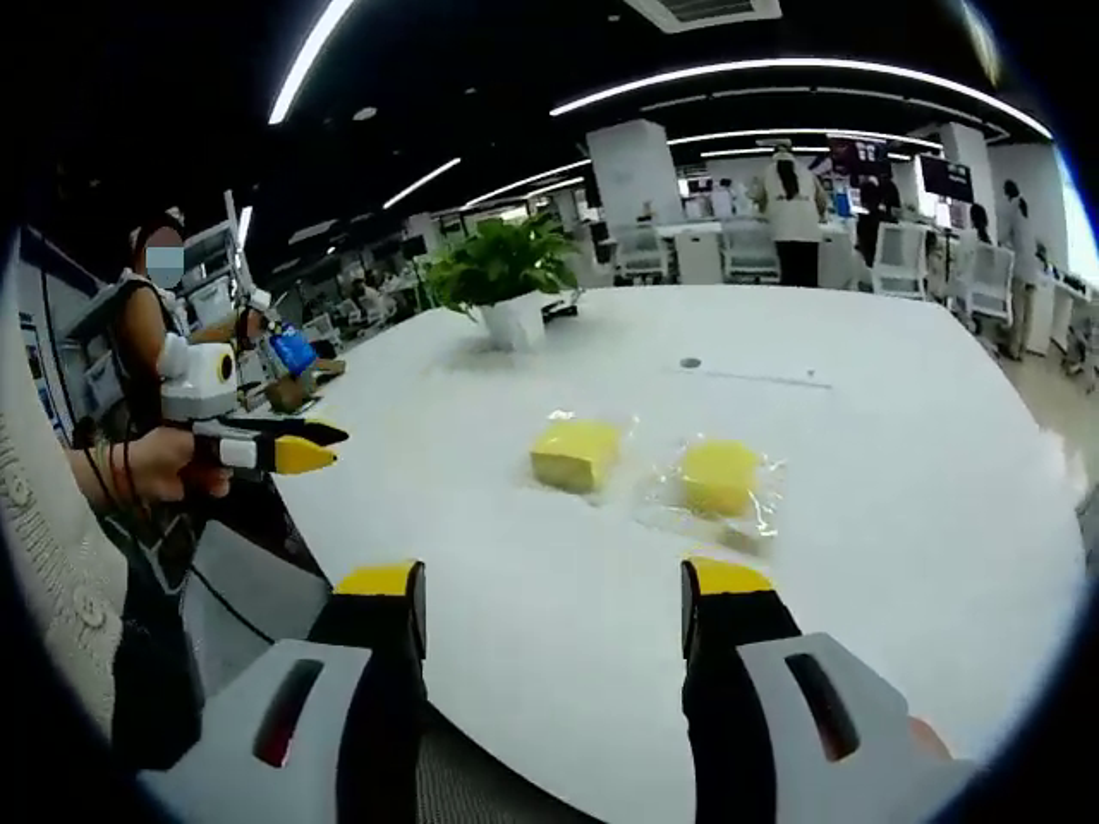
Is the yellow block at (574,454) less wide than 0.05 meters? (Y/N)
N.

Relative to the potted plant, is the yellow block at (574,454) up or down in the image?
Down.

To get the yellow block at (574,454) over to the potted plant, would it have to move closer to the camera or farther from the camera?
Farther.

